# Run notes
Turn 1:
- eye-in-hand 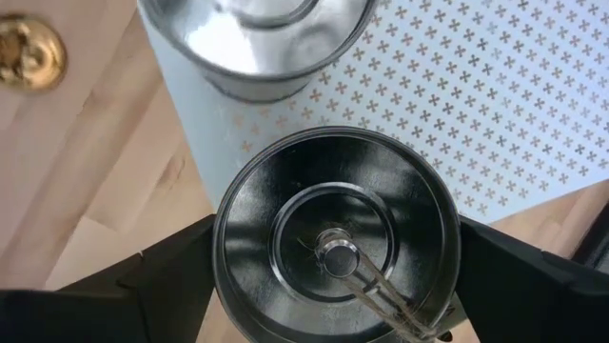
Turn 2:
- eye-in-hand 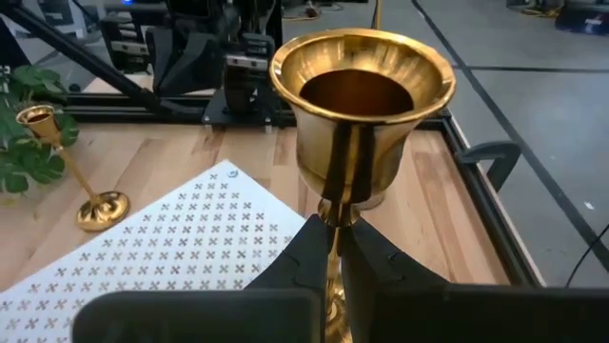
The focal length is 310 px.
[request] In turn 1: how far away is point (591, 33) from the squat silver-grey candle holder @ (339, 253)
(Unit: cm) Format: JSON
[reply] {"answer_cm": 24.6}
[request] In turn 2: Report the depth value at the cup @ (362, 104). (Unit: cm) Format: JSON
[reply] {"answer_cm": 9.9}
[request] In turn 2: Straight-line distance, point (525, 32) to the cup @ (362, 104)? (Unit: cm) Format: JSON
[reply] {"answer_cm": 412.6}
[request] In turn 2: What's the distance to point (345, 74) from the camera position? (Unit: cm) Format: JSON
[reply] {"answer_cm": 9.7}
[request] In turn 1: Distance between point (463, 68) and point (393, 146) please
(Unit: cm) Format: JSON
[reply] {"answer_cm": 14.0}
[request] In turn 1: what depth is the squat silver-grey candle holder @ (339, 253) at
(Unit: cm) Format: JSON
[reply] {"answer_cm": 8.7}
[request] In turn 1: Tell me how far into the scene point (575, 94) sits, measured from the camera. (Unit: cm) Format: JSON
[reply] {"answer_cm": 20.9}
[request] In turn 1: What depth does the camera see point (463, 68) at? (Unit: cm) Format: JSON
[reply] {"answer_cm": 19.5}
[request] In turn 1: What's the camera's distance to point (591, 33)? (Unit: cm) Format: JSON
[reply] {"answer_cm": 20.5}
